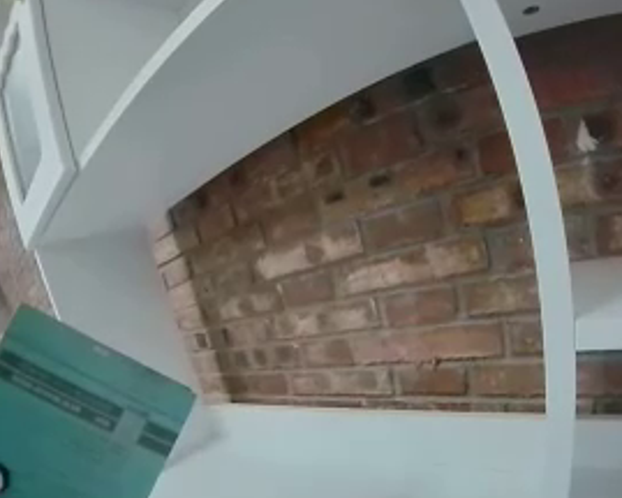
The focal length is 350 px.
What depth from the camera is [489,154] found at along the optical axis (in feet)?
1.44

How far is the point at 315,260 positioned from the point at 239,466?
1.335 feet

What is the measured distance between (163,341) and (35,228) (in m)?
0.35

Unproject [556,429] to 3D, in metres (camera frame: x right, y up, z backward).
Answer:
(0.135, -0.084, -0.151)

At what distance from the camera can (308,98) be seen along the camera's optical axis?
44.4 cm

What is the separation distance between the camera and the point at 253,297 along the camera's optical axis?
0.70m

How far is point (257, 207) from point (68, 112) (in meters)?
0.34

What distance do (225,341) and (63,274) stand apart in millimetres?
373

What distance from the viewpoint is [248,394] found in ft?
2.48

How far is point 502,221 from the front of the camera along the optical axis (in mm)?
436

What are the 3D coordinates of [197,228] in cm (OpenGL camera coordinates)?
(-24.0, 5.2, -75.5)

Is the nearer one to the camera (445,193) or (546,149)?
(546,149)

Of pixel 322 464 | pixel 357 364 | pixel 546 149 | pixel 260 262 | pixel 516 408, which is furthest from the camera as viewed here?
pixel 260 262

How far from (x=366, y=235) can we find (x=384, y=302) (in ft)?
0.34

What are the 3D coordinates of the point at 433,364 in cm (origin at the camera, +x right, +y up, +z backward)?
(18.9, -16.5, -50.0)

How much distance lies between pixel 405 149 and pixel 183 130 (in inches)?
11.14

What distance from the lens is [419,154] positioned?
48.7 centimetres

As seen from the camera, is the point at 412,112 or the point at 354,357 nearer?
the point at 412,112

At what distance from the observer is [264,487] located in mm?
464

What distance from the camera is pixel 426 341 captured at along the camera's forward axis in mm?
506

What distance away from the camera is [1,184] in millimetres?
1716

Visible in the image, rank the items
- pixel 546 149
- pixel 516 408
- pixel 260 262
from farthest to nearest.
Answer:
pixel 260 262 → pixel 516 408 → pixel 546 149

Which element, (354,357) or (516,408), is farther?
(354,357)
